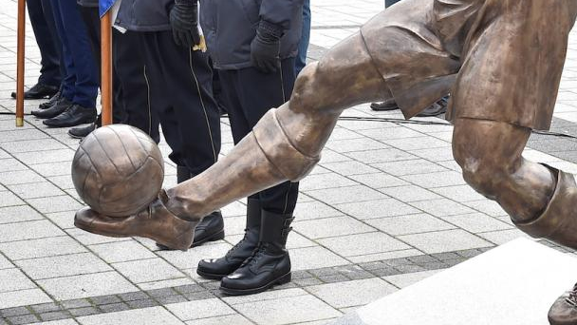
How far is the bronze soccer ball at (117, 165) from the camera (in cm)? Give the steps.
Endpoints: (117, 124), (117, 218)
True span ~ 25.9 cm
Span in the image = 218 - 124 = 94 px
Focal length ~ 1350 px
Depth = focal length * true span / span in the image = 1350 * 25.9 / 94 = 372.0 cm
